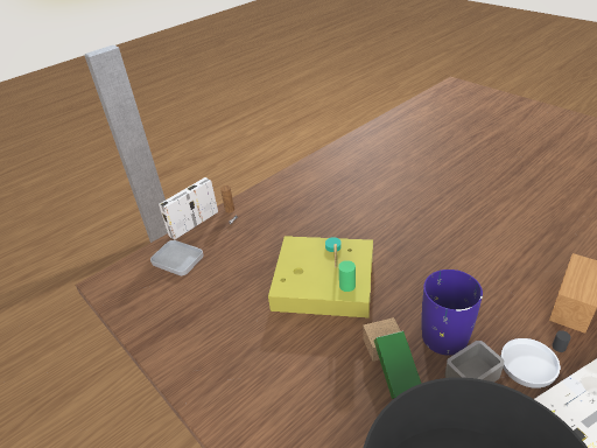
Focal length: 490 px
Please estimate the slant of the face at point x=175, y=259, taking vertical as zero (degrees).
90
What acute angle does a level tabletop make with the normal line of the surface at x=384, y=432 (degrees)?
2
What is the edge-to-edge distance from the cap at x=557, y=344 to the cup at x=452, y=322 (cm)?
12.3
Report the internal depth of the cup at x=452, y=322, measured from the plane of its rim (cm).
10.3
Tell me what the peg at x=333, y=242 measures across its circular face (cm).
3.0
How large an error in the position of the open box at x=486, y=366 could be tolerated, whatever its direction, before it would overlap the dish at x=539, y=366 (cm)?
0.8
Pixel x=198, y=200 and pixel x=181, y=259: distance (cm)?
13.8
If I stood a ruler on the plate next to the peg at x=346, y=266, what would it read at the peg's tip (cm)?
4.7
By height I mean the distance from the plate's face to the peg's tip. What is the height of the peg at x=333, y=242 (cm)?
1.1
